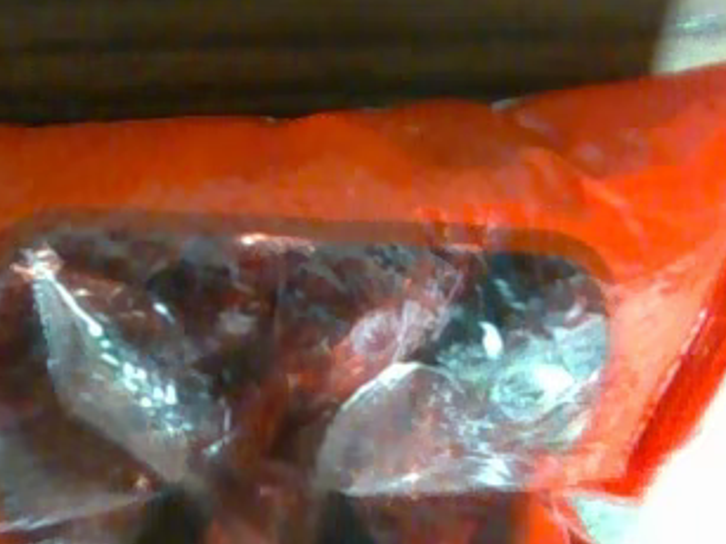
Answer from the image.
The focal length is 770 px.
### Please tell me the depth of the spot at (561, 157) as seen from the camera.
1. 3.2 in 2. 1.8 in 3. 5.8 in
1.

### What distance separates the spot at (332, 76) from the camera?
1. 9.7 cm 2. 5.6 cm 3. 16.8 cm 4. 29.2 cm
1.

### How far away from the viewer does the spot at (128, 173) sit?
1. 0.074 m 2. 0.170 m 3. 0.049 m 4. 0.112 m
1.

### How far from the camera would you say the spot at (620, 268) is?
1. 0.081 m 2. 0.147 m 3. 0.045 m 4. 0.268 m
1.

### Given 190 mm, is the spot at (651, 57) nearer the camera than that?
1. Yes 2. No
1.

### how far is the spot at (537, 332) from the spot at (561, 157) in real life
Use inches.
0.7 in.

